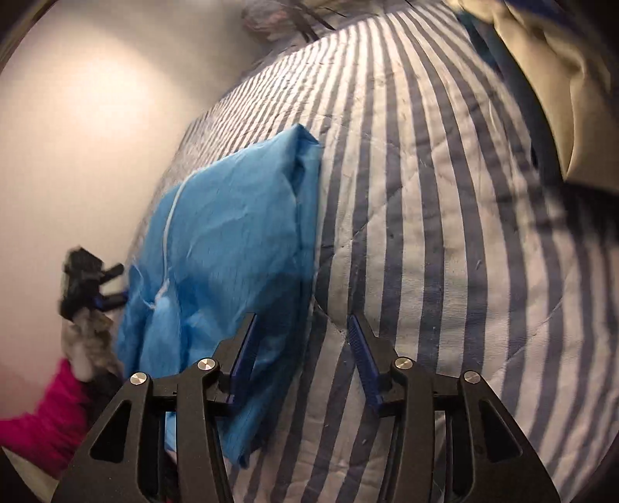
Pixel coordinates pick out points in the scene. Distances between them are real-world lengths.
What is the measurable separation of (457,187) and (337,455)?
188 millimetres

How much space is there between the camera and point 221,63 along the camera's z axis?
2.245ft

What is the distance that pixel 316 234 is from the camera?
18.2 cm

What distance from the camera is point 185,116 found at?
0.610m

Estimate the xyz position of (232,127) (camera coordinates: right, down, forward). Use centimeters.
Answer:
(-14.5, -25.7, 41.5)

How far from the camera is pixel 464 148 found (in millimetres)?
131

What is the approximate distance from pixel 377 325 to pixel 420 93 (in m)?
0.219

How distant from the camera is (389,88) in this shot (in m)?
0.201

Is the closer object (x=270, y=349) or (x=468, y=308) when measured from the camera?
(x=468, y=308)

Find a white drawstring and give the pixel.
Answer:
(165,237)

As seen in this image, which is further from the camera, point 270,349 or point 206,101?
point 206,101

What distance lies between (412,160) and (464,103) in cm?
8.7

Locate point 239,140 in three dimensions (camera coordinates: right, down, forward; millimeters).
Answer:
(-109, -193, 357)

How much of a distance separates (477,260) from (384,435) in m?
0.112

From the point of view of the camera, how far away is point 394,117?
0.181 metres

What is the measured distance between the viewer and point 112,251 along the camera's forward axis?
45.9 centimetres

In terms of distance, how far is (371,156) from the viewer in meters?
0.179

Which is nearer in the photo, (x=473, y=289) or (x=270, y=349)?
(x=473, y=289)

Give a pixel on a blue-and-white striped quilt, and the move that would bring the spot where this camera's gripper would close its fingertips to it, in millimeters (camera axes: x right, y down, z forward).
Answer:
[445,232], offset (83, -50, -5)

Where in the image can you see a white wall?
(77, 136)
